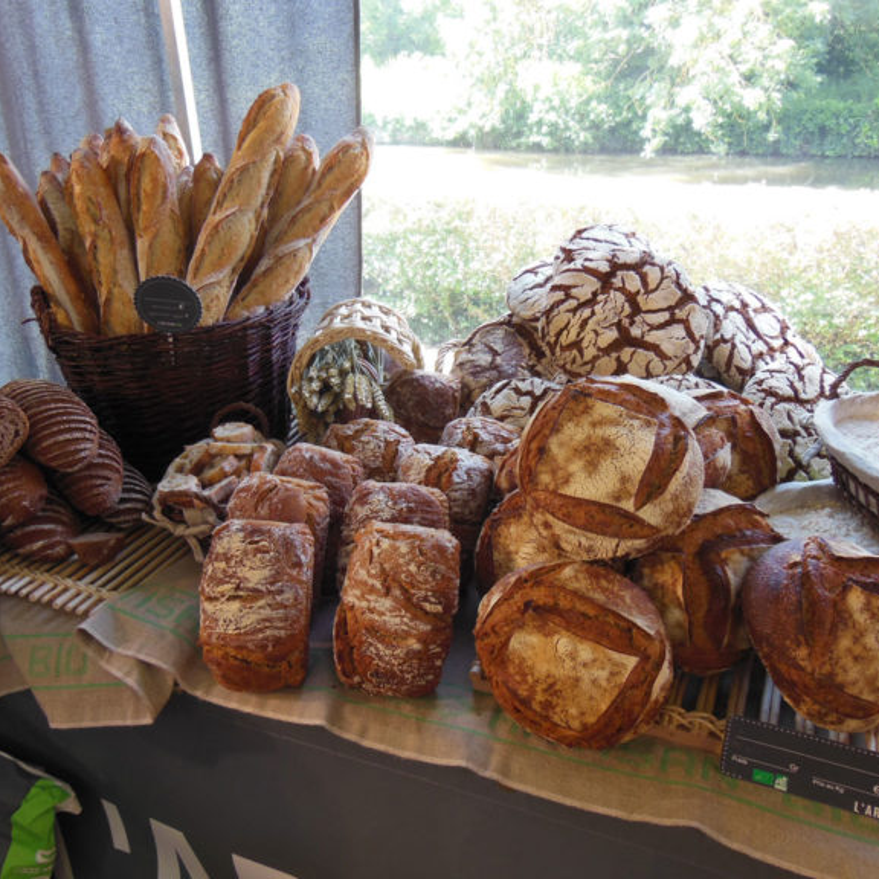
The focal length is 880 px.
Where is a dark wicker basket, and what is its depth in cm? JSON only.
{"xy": [180, 377], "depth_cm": 132.7}
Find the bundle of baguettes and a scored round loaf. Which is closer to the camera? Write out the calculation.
Bundle of baguettes: at (179, 214), depth ≈ 131.1 cm
Scored round loaf: at (574, 653), depth ≈ 86.1 cm
Depths: 86.1 < 131.1
Closer: scored round loaf
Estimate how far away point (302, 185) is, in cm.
137.8
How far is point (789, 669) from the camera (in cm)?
85.3
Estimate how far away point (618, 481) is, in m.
0.85
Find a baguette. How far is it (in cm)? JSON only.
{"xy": [244, 193], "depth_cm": 128.3}
